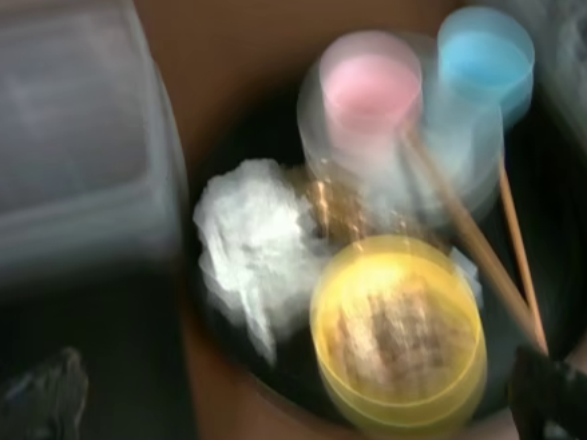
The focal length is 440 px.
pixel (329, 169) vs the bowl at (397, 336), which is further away pixel (329, 169)
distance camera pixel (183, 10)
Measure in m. 0.500 metres
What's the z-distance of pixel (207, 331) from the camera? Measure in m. 0.354 metres
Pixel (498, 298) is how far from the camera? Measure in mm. 364 millimetres
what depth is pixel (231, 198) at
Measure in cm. 38.5 centimetres
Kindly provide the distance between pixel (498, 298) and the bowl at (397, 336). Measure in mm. 98 millimetres
